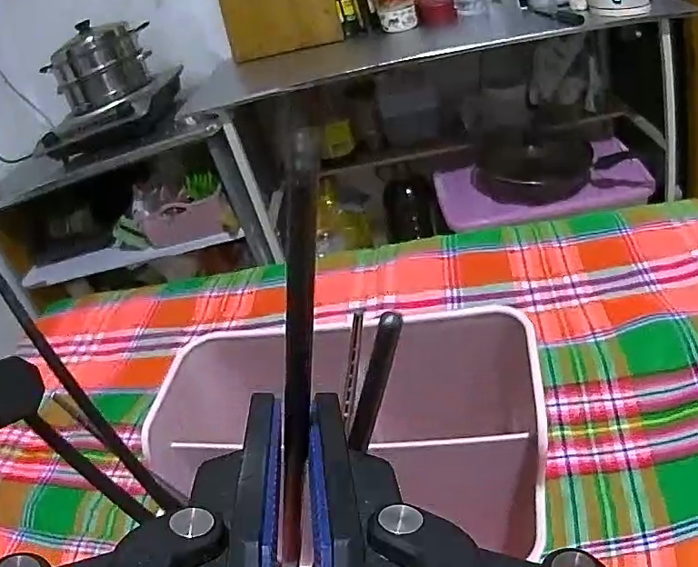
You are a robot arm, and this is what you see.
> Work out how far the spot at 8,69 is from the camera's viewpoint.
143.2 centimetres
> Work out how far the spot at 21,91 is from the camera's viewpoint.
147.4 centimetres
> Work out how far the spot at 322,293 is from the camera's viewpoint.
49.5 centimetres
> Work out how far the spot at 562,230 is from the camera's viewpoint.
48.7 centimetres
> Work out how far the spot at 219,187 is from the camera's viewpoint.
124.5 centimetres
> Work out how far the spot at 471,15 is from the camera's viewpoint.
126.8 centimetres
